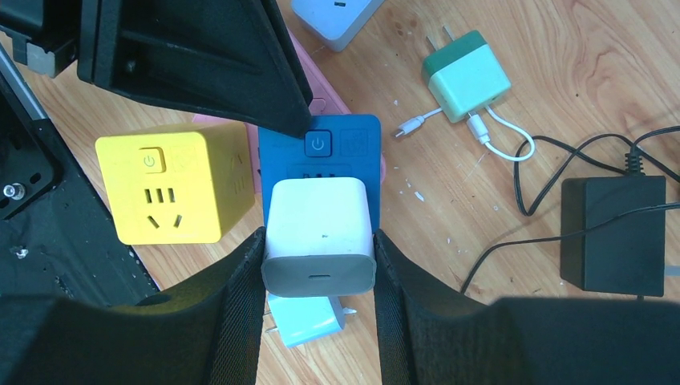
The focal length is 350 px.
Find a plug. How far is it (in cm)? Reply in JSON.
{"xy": [466, 79], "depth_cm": 21.7}
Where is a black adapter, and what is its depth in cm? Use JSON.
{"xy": [610, 258], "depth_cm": 20.7}
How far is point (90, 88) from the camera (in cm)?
27.9
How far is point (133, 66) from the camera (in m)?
0.123
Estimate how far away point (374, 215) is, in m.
0.162
